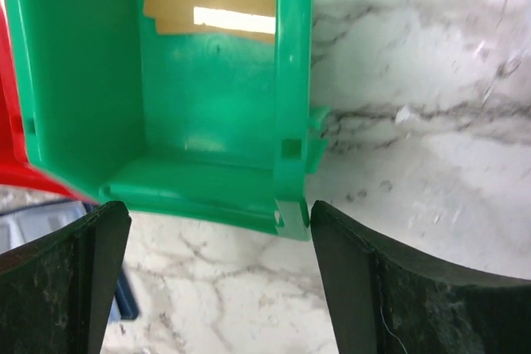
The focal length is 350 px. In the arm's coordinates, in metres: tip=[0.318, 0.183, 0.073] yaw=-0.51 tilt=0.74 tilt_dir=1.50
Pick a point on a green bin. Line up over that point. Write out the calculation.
Green bin: at (172, 124)
Where the gripper would land: (231, 197)
Error right in the picture ≈ -0.051 m
Error up in the picture ≈ 0.030 m
Picture right, in the arm's axes = (cos(yaw), sin(yaw)) = (cos(-0.51), sin(-0.51)) = (0.873, -0.488)
Picture up, in the arm's axes = (-sin(yaw), cos(yaw)) = (0.488, 0.873)
Move = error right × picture right + error up × picture up = -0.051 × (0.873, -0.488) + 0.030 × (0.488, 0.873) = (-0.030, 0.051) m
Goal = tip + move = (0.318, 0.183) + (-0.030, 0.051) = (0.288, 0.234) m
Length of the move = √((-0.030)² + 0.051²) = 0.059 m
Lined up to begin with (within 0.02 m)? 0.059 ≥ 0.02, so no
